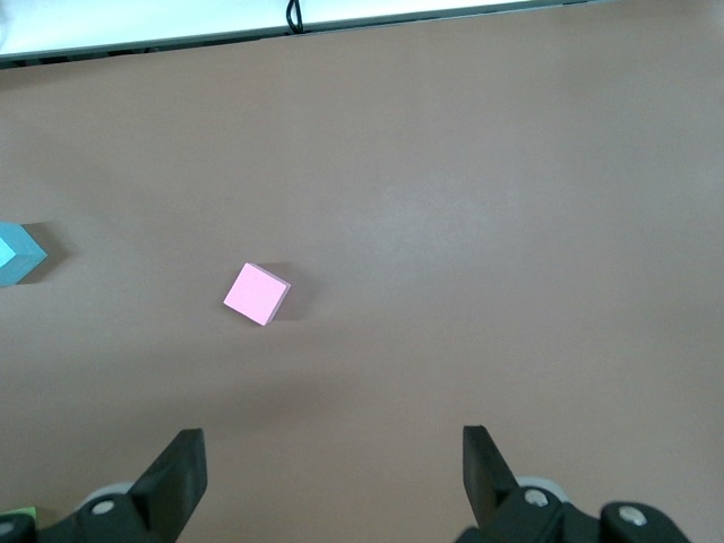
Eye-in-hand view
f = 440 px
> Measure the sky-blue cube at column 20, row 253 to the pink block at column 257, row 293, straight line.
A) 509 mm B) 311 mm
B
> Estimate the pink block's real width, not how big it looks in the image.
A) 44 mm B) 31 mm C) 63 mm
C
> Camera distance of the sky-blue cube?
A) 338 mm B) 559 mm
B
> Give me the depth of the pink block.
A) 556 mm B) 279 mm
A
